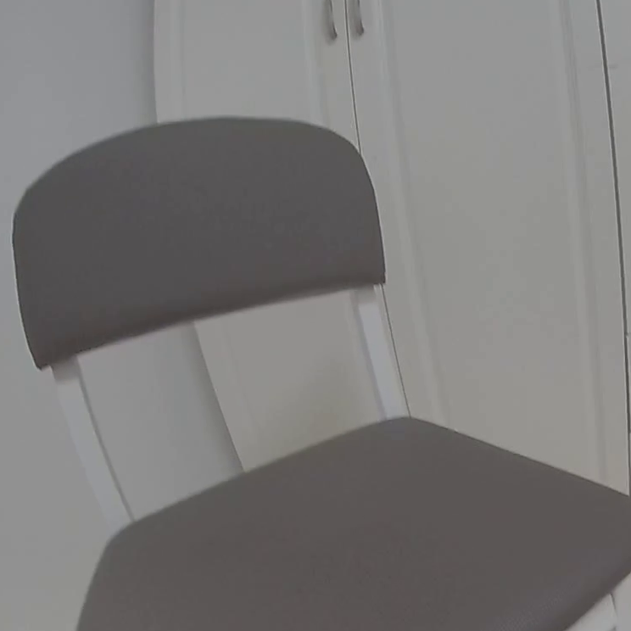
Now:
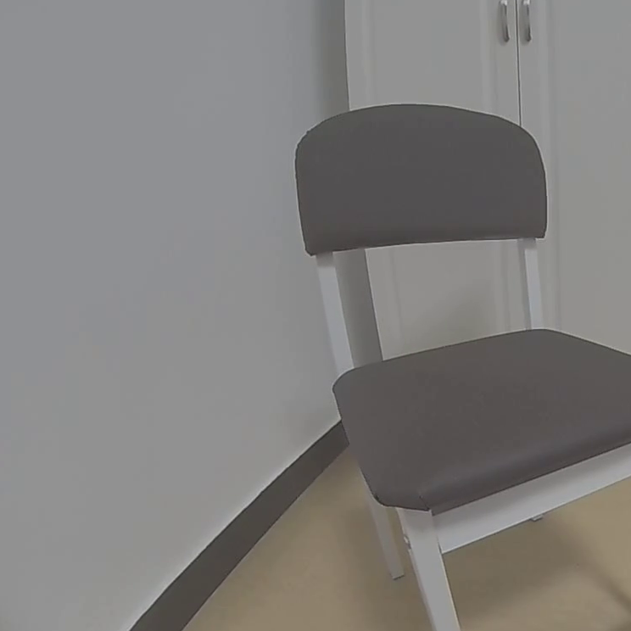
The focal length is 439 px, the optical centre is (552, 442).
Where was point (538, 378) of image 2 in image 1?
[353, 536]
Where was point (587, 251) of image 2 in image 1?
[464, 293]
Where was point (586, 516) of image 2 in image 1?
out of view
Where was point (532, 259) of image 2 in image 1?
[371, 315]
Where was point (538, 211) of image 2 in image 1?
[370, 245]
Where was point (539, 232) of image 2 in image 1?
[376, 276]
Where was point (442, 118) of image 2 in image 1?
[211, 133]
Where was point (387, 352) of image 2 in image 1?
[242, 453]
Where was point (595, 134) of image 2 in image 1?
[456, 139]
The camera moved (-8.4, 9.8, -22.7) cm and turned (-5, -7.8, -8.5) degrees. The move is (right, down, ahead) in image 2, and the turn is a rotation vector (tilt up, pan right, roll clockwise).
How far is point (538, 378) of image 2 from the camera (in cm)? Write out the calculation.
Same point in image 1: (353, 536)
Lens distortion: too large to triangulate
Depth ≈ 52.6 cm
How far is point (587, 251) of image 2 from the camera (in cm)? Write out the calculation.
Same point in image 1: (464, 293)
Lens distortion: too large to triangulate
Depth ≈ 91.1 cm
